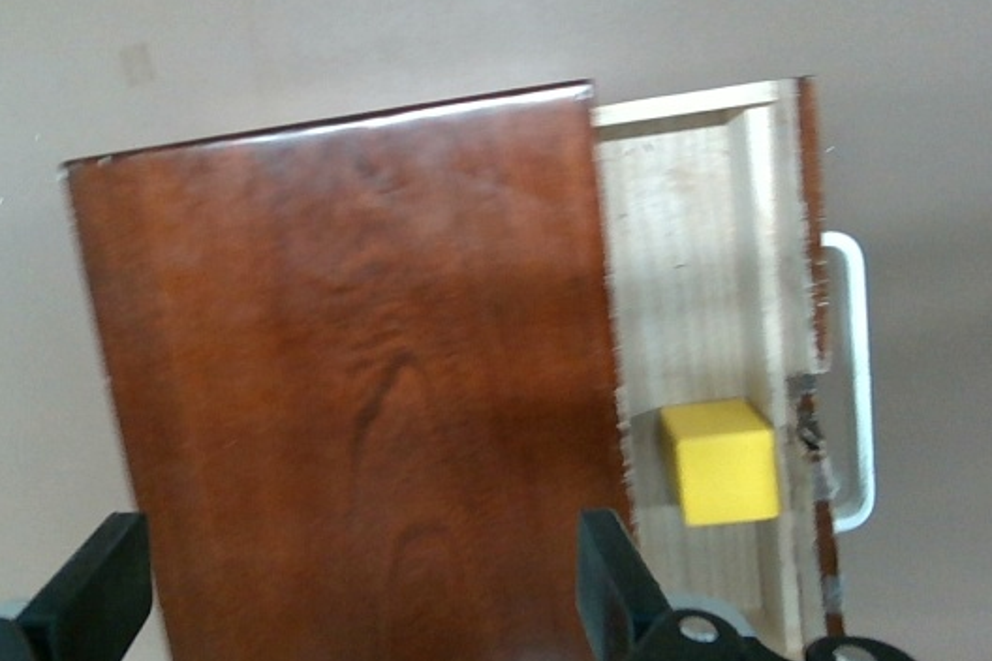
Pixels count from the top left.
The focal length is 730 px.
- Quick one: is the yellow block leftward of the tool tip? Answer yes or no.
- no
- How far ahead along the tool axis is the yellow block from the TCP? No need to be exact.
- 8 inches
